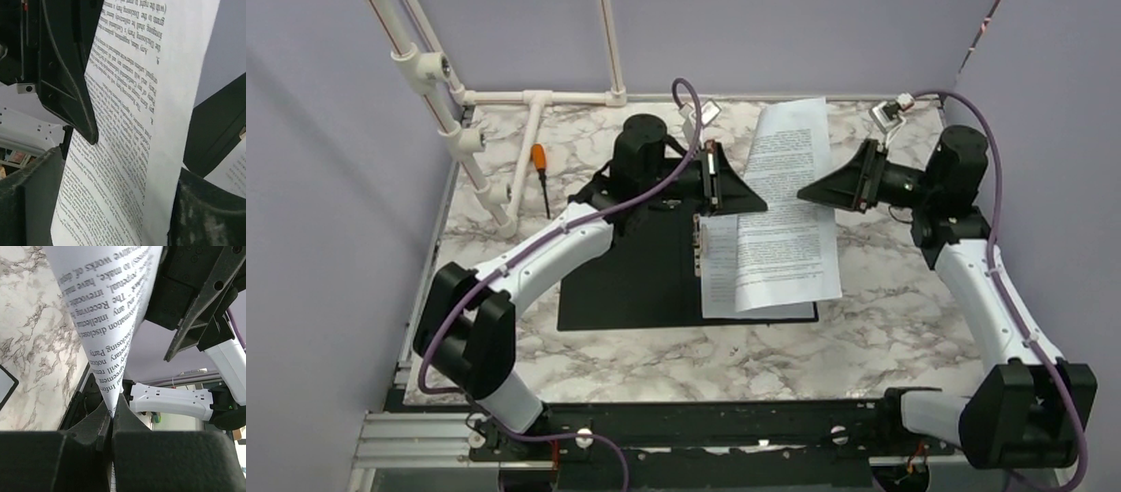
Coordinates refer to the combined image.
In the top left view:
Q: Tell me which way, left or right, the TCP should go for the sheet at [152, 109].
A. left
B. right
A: B
